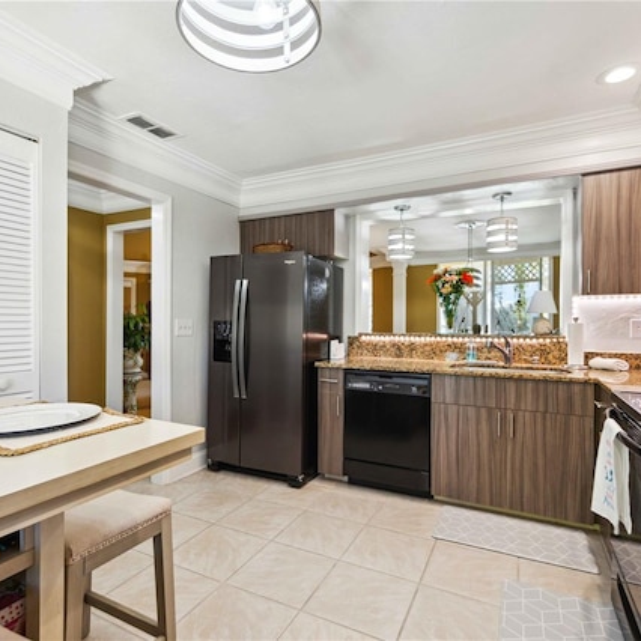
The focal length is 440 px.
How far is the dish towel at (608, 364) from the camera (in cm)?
283.1
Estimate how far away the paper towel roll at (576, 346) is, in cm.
299.3
